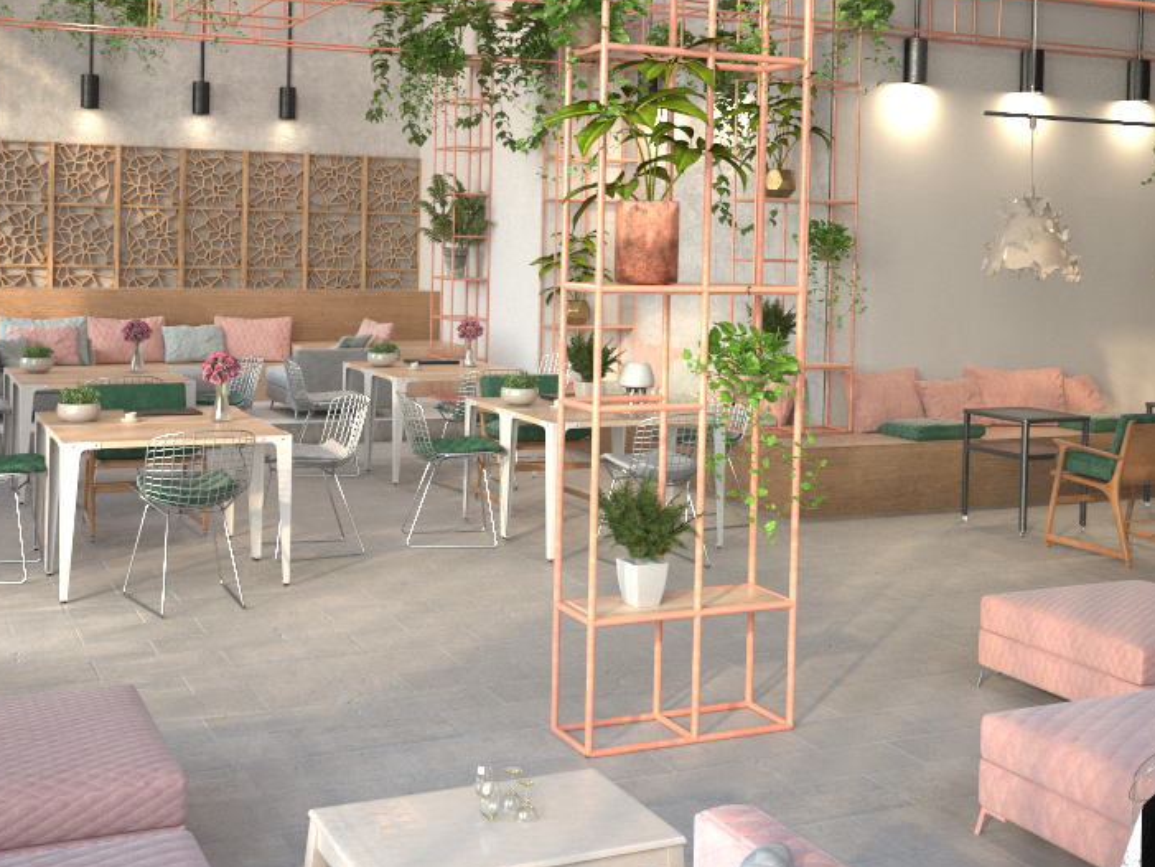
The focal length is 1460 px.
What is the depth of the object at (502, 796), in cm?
380.1
